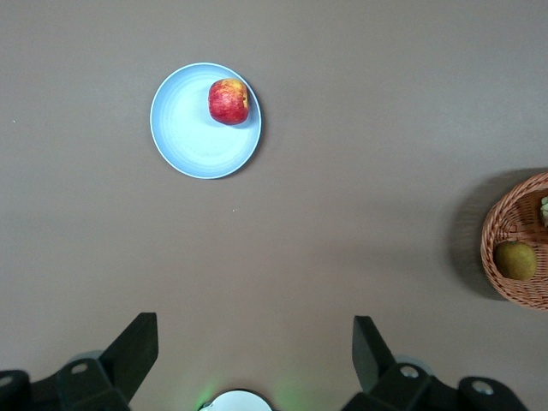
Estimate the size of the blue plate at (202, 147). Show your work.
Physical size ≈ 20.0 cm
Edges: (205, 62), (205, 178)
Size in pixels = 178 - 62 = 116 px
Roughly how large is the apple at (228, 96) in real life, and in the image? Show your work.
Physical size ≈ 7.3 cm
Edges: (228, 78), (228, 124)
Size in pixels = 124 - 78 = 46 px
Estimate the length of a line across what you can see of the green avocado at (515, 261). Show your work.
Physical size ≈ 6.5 cm
Edges: (515, 241), (515, 279)
Size in pixels = 279 - 241 = 38 px
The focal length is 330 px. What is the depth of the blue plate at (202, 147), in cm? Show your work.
Distance from the camera = focal length · physical size / size in pixels = 330 · 20.0 / 116 = 56.9 cm
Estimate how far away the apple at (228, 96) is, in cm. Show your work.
Distance from the camera = focal length · physical size / size in pixels = 330 · 7.3 / 46 = 52.4 cm
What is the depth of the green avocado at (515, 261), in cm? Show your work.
Distance from the camera = focal length · physical size / size in pixels = 330 · 6.5 / 38 = 56.4 cm
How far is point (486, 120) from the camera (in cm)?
57.6
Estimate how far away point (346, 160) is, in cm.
60.4
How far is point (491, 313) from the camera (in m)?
0.639
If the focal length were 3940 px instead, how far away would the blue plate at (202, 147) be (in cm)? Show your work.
Distance from the camera = focal length · physical size / size in pixels = 3940 · 20.0 / 116 = 679.3 cm
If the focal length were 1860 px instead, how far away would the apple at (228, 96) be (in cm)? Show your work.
Distance from the camera = focal length · physical size / size in pixels = 1860 · 7.3 / 46 = 295.2 cm
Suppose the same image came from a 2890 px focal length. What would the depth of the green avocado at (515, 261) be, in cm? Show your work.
Distance from the camera = focal length · physical size / size in pixels = 2890 · 6.5 / 38 = 494.3 cm
